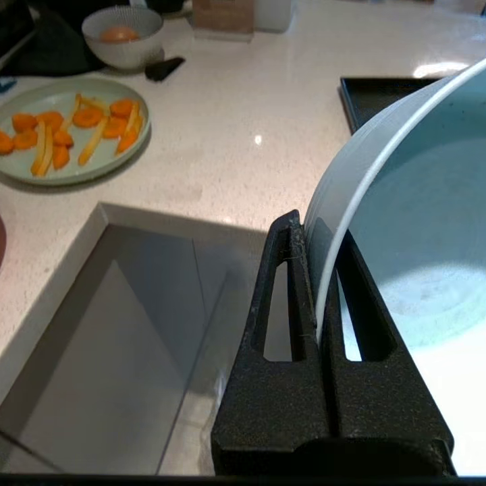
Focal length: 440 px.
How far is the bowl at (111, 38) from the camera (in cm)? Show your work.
Real span ~ 10.0 cm
Edge pixels: (84, 38), (159, 38)
Span in pixels = 159 - 84 = 75 px
Depth = focal length * real span / span in pixels = 440 * 10.0 / 75 = 58.7 cm
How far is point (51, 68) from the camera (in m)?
0.618
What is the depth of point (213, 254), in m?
1.088
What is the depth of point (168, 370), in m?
0.919
